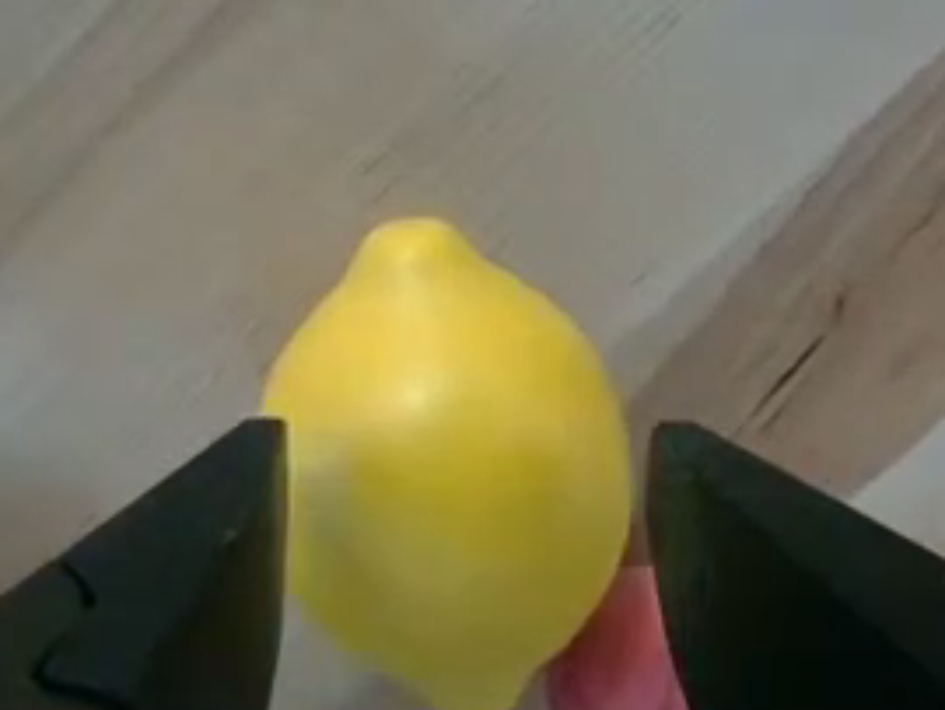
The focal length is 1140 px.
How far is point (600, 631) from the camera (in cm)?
14.9
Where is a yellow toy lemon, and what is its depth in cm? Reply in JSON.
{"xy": [449, 466], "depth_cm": 12.2}
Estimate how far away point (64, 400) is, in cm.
14.7
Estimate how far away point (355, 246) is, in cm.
14.6
